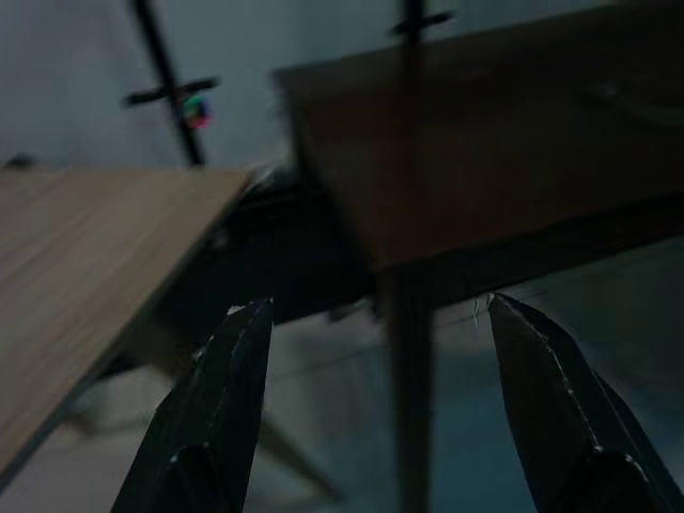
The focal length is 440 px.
Relative to the camera, is point (392, 361) farther off than point (515, 421)? Answer yes or no.
Answer:
yes
Check whether the distance from the camera to point (224, 454) exceeds 30 mm. Answer yes or no.
Answer:
yes
Does point (357, 205) or point (139, 324) sit farther from the camera? Use a full sentence.
Answer:
Of point (357, 205) and point (139, 324), the one farther from the camera is point (357, 205).
How far does point (391, 311) lie from the point of view of this shot, in mm? No need to be exact. Use a full sentence.
Answer:
Relative to the camera, point (391, 311) sits at a depth of 395 mm.
What's the camera's distance to point (106, 309), in mm? No need to be exact. Use a full sentence.
Answer:
From the look of it, point (106, 309) is 365 mm from the camera.
What's the distance between point (106, 309) and point (139, 324), in mm? No need to be exact. Tell me briefly.
Answer:
Straight-line distance, point (106, 309) to point (139, 324): 34 mm.
